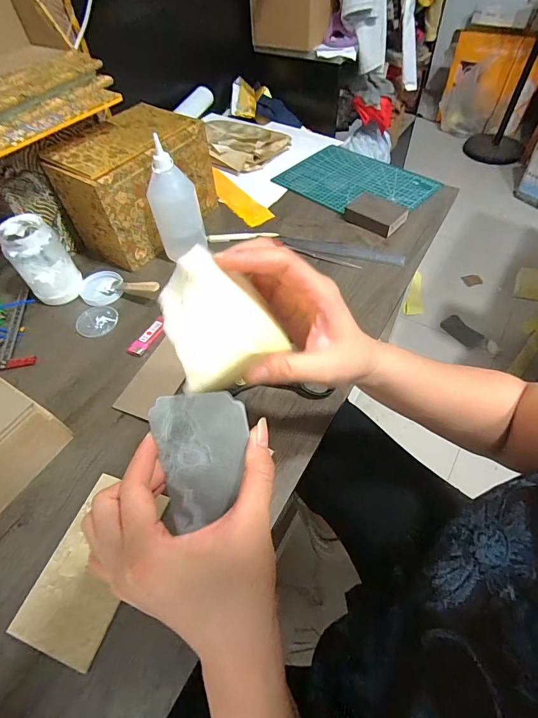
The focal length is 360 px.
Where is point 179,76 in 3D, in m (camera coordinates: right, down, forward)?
(-0.268, -0.845, 1.090)

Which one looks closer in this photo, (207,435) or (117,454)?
(207,435)

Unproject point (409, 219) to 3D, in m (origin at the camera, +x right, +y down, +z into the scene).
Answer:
(0.270, -0.268, 0.702)

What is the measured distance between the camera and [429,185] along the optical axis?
76.2 cm

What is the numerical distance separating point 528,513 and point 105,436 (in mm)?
438

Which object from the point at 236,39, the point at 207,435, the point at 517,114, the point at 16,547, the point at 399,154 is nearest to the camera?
the point at 207,435

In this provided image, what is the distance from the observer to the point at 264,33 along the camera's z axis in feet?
3.582

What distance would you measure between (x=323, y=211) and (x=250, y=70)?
73.1 cm

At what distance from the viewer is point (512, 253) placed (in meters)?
1.679

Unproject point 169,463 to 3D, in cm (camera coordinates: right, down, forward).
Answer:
(-6.7, 7.0, 24.5)

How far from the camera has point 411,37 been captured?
4.247ft

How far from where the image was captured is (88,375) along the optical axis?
1.713ft

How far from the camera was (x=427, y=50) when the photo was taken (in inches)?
61.81

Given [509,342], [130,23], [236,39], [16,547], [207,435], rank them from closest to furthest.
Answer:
[207,435]
[16,547]
[130,23]
[236,39]
[509,342]

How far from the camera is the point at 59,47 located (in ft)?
1.809

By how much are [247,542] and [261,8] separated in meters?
1.383

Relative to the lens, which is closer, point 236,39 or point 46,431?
point 46,431

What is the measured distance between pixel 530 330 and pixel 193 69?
4.799ft

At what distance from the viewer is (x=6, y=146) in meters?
0.474

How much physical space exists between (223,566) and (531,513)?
19.4 centimetres

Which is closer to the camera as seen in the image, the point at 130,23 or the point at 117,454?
the point at 117,454

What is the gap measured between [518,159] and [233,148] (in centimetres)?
221.2

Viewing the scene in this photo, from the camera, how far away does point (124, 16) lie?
35.69 inches
